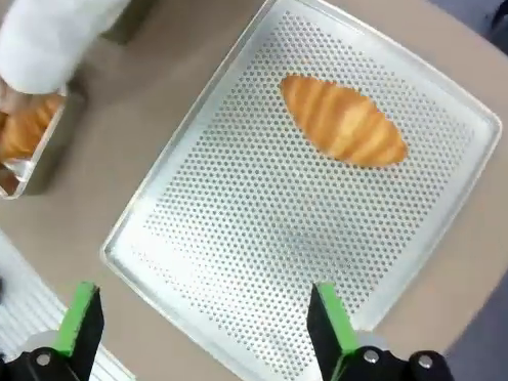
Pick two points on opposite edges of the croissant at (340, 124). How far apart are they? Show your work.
Physical size ~ 7.1 cm
Edges: (330, 157), (353, 88)
Size in the image = sqrt((353 - 330)**2 + (157 - 88)**2) = 73 px
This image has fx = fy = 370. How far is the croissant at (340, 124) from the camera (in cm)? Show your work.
Depth = focal length * physical size / size in the image = 370 * 7.1 / 73 = 36.0 cm
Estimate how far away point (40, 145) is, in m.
0.44
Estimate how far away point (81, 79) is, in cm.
48.9
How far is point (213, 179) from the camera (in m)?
0.42
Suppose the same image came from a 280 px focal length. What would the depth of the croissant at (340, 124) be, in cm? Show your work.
Depth = focal length * physical size / size in the image = 280 * 7.1 / 73 = 27.2 cm
